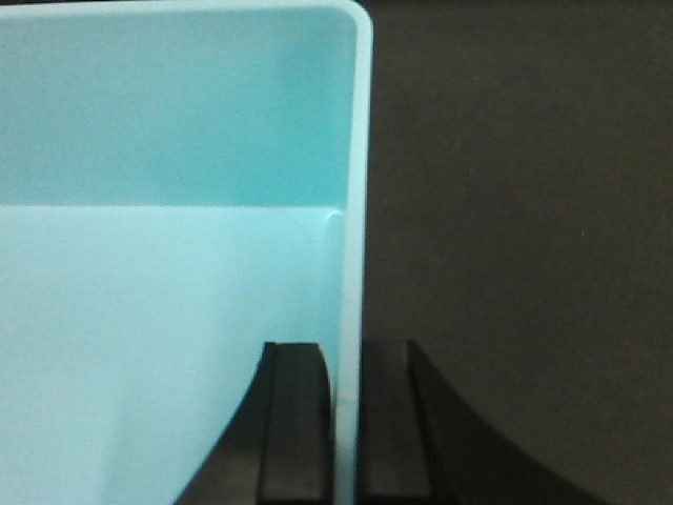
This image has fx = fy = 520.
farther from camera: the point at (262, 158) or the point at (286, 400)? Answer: point at (262, 158)
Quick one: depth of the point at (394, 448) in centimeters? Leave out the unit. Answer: 8.5
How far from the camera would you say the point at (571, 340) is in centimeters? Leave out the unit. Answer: 44.3
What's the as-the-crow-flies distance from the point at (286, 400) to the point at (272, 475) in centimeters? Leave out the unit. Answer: 1.8
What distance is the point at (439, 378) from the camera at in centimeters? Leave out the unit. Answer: 9.9
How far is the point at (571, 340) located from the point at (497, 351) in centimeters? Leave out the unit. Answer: 6.2
